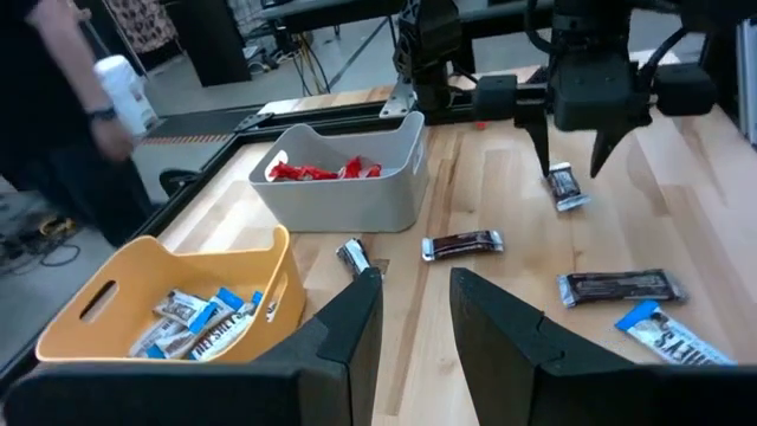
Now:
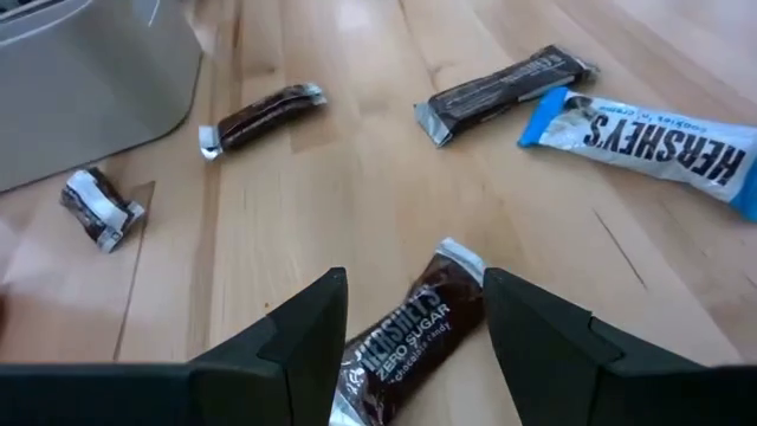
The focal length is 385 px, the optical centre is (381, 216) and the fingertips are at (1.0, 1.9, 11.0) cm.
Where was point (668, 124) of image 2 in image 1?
[709, 355]
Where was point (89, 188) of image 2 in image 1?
[357, 253]
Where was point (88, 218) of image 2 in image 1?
[355, 270]
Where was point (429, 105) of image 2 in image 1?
[567, 279]
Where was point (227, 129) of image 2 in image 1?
[440, 247]
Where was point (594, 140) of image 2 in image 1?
[660, 344]
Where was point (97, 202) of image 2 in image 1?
[360, 263]
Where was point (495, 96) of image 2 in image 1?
[609, 291]
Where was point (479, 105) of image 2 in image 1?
[597, 293]
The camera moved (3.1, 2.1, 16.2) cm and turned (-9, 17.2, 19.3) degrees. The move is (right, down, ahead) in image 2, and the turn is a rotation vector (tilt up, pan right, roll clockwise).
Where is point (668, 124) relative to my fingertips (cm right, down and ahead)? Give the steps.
In image 1: (709, 355)
Lens distortion: small
Without the rotation = (709, 355) rotated by (9, -17.2, -19.3) degrees = (555, 197)
Shift in x = 555 − 668 = -113 px
Pixels from centre = 555 − 381 = 174 px
Depth = (focal length × move right − pixels from centre × move ahead) / shift = (385 × 3.1 − 174 × 16.2) / (-113) = (1193.5 − 2818.8) / (-113) = -1625.3 / (-113) = 14.4 cm
Right of the camera ≈ 10.9 cm
Down from the camera ≈ -3.5 cm
Offset = (right, down, depth) − fingertips = (10.9, -3.5, 14.4) − (1.0, 1.9, 11.0) = (9.9, -5.4, 3.4) cm
Would closing now pinch that exact spot? no
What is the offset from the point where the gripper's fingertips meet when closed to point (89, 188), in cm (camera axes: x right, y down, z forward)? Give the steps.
In image 1: (357, 253)
Lens distortion: small
Without the rotation = (357, 253) rotated by (9, -17.2, -19.3) degrees = (242, 220)
Shift in x = 242 − 89 = 153 px
Pixels from centre = 242 − 381 = -139 px
Depth = (focal length × move right − pixels from centre × move ahead) / shift = (385 × 3.1 − (-139) × 16.2) / 153 = (1193.5 − (-2251.8)) / 153 = 3445.3 / 153 = 22.5 cm
Right of the camera ≈ -17.4 cm
Down from the camera ≈ -1.6 cm
Offset = (right, down, depth) − fingertips = (-17.4, -1.6, 22.5) − (1.0, 1.9, 11.0) = (-18.4, -3.5, 11.5) cm
Would closing now pinch that exact spot? no
